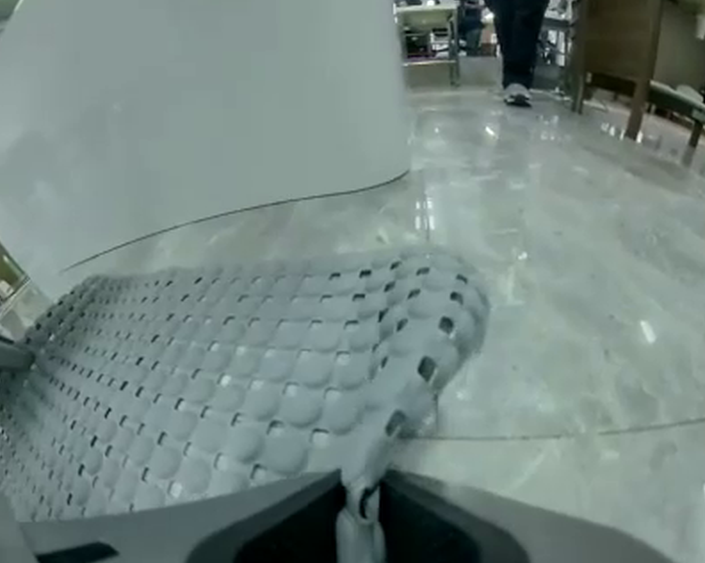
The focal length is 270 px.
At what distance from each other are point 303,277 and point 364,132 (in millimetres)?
254

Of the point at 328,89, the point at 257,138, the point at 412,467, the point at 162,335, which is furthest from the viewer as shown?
the point at 257,138

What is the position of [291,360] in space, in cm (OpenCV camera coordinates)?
(-3.5, 4.4, 14.5)

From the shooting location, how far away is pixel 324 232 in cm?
32.1

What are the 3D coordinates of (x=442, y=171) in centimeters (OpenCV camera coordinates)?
(13.9, -17.7, 41.3)

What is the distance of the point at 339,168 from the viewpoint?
381 mm

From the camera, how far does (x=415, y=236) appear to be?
27.8 centimetres

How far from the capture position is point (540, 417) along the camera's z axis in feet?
0.386

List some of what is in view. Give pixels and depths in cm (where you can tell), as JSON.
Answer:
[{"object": "wooden desk", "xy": [686, 8]}, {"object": "mat", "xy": [239, 371], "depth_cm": 14.6}]

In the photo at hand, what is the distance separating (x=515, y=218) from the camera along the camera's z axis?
0.279 meters

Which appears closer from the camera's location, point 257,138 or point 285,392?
point 285,392

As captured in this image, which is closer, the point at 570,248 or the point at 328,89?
the point at 570,248

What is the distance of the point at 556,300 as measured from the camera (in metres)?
0.180

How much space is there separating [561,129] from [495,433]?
3.083 ft

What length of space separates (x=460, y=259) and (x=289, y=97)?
293 millimetres

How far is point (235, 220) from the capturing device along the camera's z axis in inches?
16.52

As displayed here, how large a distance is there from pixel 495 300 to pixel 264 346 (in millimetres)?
170

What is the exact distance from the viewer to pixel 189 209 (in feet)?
1.491
